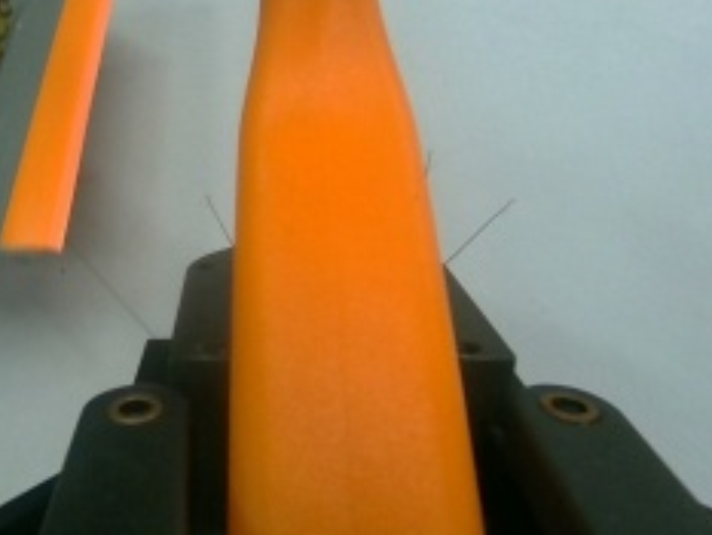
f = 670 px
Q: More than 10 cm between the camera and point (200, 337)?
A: No
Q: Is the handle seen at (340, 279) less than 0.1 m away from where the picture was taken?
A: Yes
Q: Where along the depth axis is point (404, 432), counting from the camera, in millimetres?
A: Its depth is about 69 mm.
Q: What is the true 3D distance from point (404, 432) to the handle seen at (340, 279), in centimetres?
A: Roughly 2 cm.
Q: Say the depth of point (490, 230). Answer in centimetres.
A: Depth: 22 cm.
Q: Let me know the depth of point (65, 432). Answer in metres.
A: About 0.19 m from the camera.
